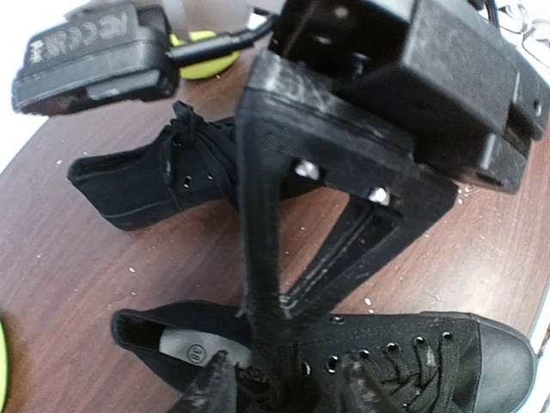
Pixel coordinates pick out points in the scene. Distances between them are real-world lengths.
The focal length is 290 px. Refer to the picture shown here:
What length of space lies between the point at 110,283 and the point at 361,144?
0.245 metres

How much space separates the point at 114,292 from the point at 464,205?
0.305 meters

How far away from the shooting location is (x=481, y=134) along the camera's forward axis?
4.8cm

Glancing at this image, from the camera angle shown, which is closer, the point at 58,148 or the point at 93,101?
the point at 93,101

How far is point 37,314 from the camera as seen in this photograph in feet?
0.712

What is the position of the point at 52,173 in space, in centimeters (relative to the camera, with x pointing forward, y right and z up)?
(31.0, -31.7, 5.8)

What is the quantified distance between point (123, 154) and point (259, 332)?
189 mm

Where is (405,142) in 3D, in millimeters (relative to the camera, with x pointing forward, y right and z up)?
(66, 31, 18)

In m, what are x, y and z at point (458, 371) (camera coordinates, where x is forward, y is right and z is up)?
(0.118, 0.093, -0.082)

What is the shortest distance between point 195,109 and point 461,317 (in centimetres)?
32.0

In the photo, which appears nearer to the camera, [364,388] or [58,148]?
[364,388]

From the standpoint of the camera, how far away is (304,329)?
95mm

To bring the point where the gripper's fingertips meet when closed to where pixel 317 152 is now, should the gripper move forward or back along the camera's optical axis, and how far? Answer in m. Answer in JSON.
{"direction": "back", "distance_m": 0.028}

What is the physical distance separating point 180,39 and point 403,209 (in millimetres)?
82

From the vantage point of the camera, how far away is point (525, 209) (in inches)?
7.63

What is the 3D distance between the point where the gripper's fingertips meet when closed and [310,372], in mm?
39

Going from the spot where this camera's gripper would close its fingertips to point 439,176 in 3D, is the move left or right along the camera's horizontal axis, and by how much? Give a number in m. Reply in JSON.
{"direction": "right", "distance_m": 0.042}

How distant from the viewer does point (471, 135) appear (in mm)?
51

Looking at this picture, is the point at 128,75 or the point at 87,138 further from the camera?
the point at 87,138

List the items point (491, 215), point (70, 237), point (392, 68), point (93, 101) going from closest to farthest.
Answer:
point (392, 68)
point (93, 101)
point (491, 215)
point (70, 237)

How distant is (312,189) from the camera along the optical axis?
0.230m

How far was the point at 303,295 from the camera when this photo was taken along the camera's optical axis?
3.74 inches

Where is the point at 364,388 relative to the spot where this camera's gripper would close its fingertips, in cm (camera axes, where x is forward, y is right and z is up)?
(-2.6, 2.1, 0.6)

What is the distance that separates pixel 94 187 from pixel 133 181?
0.037 m

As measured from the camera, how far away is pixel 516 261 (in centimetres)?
17.7

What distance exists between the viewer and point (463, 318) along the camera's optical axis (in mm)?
137

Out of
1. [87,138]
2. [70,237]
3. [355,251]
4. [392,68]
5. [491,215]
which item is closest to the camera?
[392,68]
